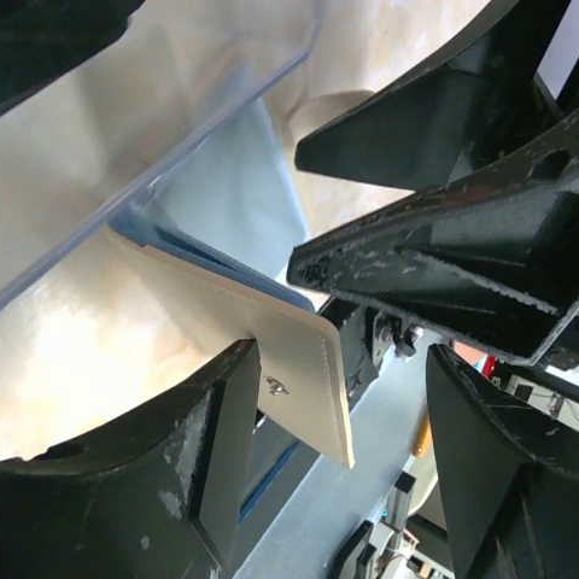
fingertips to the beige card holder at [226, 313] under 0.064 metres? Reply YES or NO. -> YES.
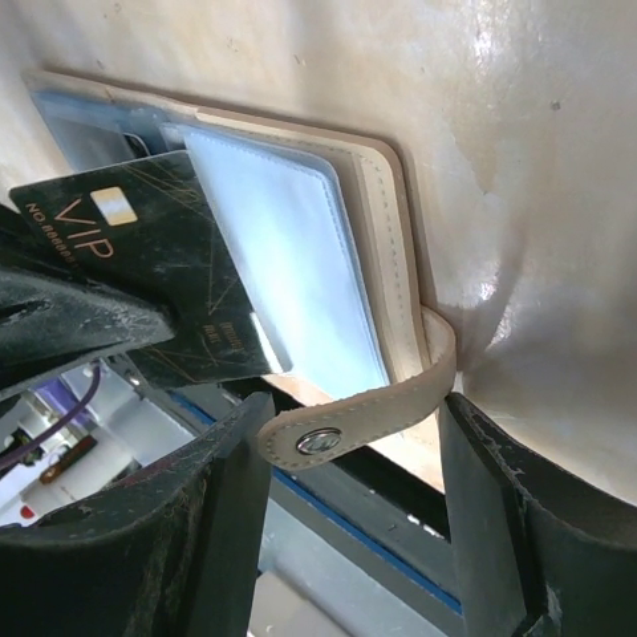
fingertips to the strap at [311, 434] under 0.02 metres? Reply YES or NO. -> NO.
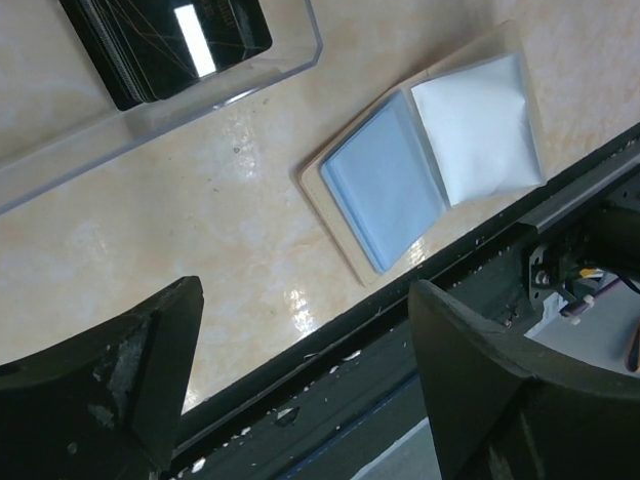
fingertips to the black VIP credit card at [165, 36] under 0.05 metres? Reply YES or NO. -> NO.
